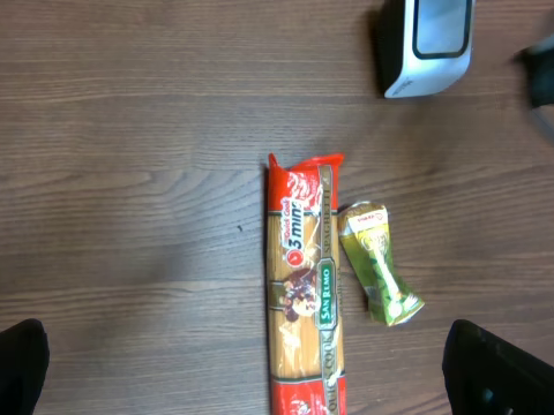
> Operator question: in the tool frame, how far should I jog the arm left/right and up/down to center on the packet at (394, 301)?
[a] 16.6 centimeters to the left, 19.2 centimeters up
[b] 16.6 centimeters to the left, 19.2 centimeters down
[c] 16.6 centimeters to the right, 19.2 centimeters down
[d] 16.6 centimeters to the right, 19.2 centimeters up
[c] 16.6 centimeters to the right, 19.2 centimeters down
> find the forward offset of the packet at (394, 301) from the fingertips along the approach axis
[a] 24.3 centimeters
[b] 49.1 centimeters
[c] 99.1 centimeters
[a] 24.3 centimeters
